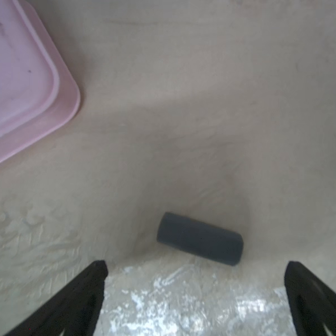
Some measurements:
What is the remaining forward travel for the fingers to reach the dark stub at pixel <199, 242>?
2.4 cm

